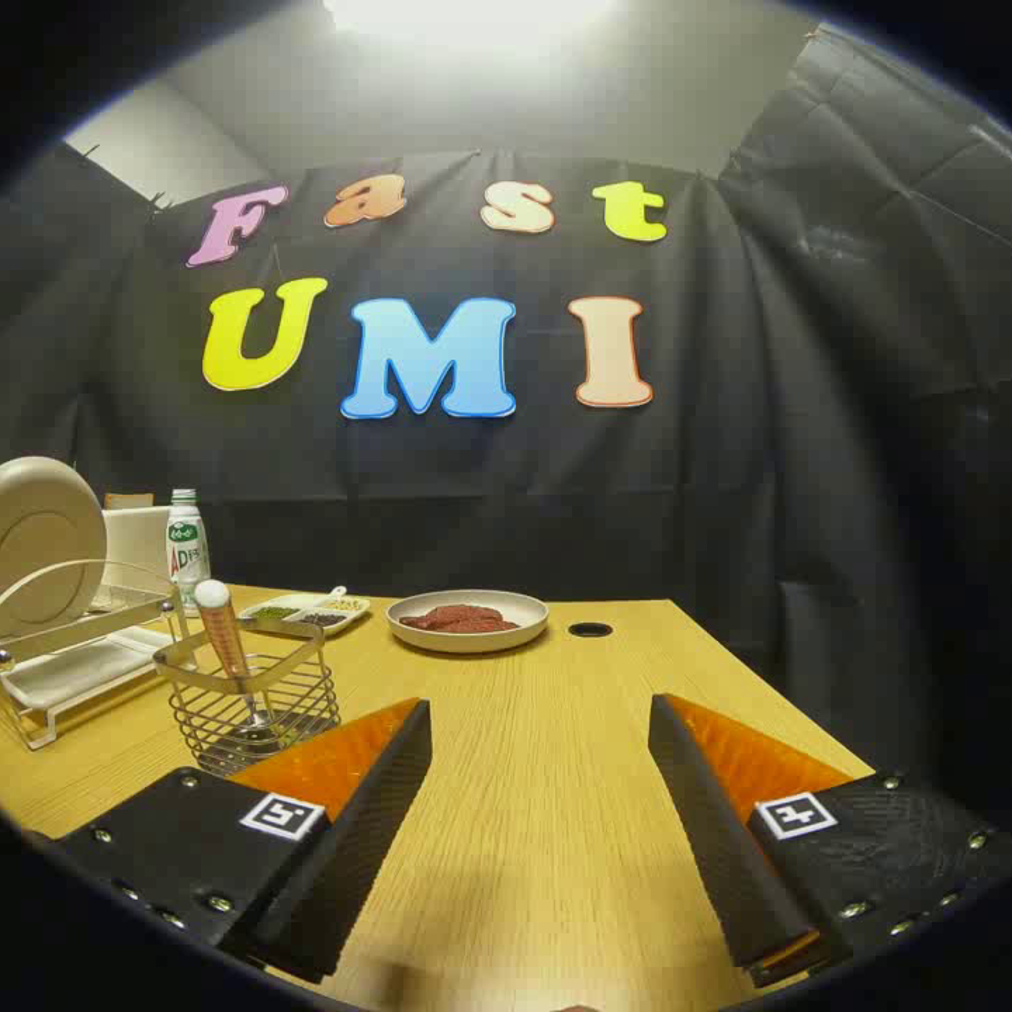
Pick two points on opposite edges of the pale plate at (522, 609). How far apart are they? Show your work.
True size ≈ 19.6 cm
Opposite edges: (390, 621), (547, 621)
Size in pixels = 547 - 390 = 157 px
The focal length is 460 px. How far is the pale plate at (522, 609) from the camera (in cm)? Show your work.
Depth = focal length · true size / size in pixels = 460 · 19.6 / 157 = 57.4 cm
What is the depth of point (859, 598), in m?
0.649
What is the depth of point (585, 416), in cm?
90.4
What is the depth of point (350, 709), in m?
0.321
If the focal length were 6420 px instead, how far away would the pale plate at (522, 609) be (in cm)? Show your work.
Depth = focal length · true size / size in pixels = 6420 · 19.6 / 157 = 801.5 cm
